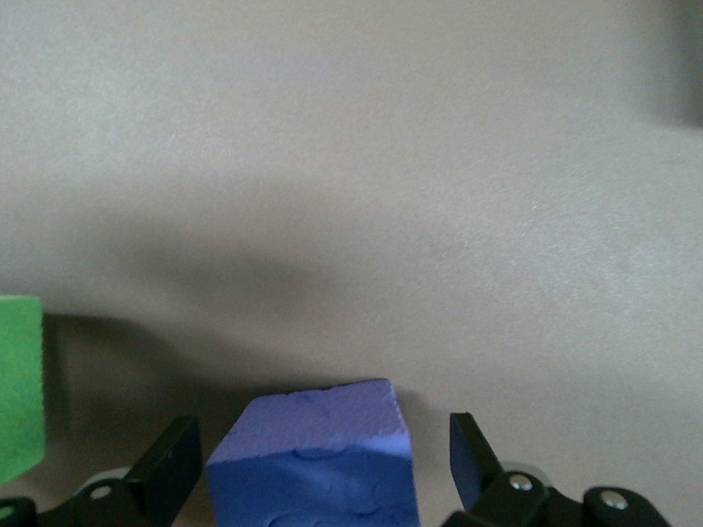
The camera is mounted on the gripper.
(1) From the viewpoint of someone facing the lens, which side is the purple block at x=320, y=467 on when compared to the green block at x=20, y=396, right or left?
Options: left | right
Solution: left
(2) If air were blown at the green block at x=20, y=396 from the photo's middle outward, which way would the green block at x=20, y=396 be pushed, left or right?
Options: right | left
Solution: left
